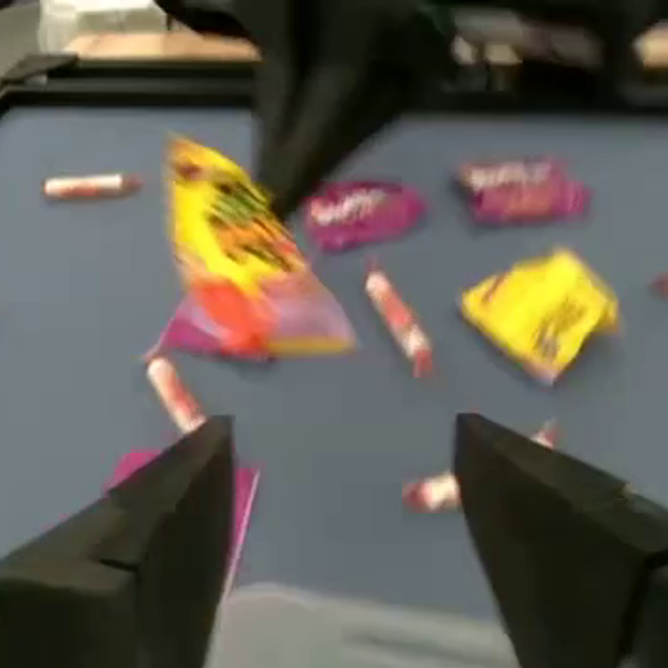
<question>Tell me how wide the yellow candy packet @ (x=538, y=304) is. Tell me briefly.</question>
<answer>About 6.4 centimetres.</answer>
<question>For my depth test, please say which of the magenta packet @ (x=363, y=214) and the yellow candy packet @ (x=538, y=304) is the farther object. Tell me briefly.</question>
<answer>The magenta packet lies farther out.</answer>
